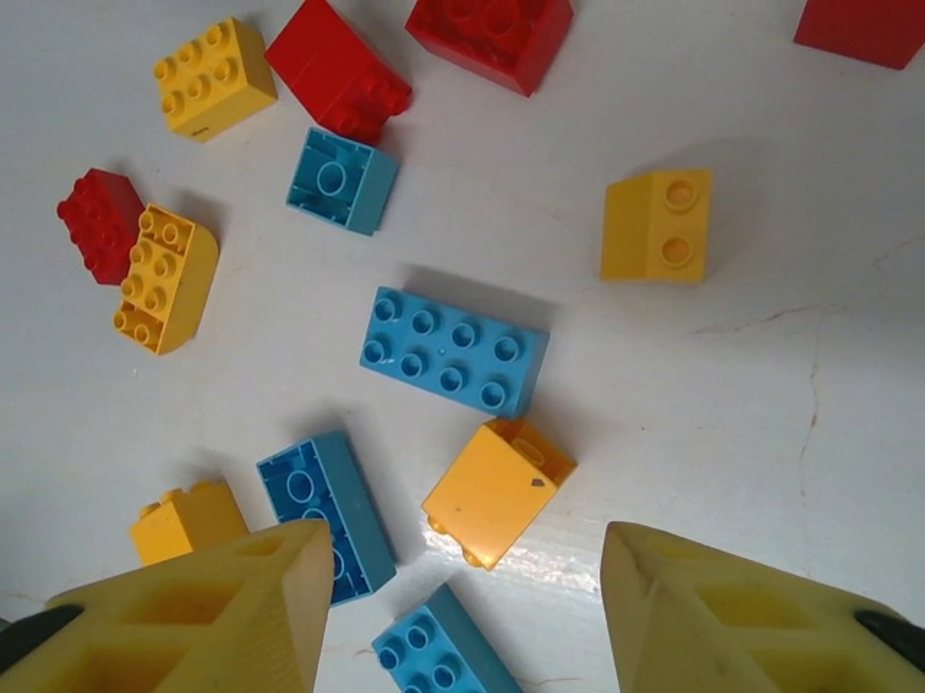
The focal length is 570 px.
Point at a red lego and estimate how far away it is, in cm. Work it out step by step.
Position in the image: (351, 93)
Opposite edges: (305, 106), (366, 46)
Span in pixels = √((366 - 305)² + (106 - 46)²) = 86 px
Real span ≈ 3.1 cm
Depth = focal length · real span / span in pixels = 570 · 3.1 / 86 = 20.5 cm
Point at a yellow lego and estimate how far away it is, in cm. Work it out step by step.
Position in the image: (509, 472)
Opposite edges: (454, 537), (538, 434)
Span in pixels = √((538 - 454)² + (537 - 434)²) = 133 px
Real span ≈ 4.5 cm
Depth = focal length · real span / span in pixels = 570 · 4.5 / 133 = 19.3 cm
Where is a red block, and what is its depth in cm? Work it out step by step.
Position in the image: (101, 212)
Opposite edges: (83, 178), (129, 264)
Span in pixels = √((129 - 83)² + (264 - 178)²) = 98 px
Real span ≈ 4.8 cm
Depth = focal length · real span / span in pixels = 570 · 4.8 / 98 = 27.9 cm
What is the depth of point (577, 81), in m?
0.20
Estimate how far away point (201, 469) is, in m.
0.27
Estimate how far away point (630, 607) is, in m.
0.08
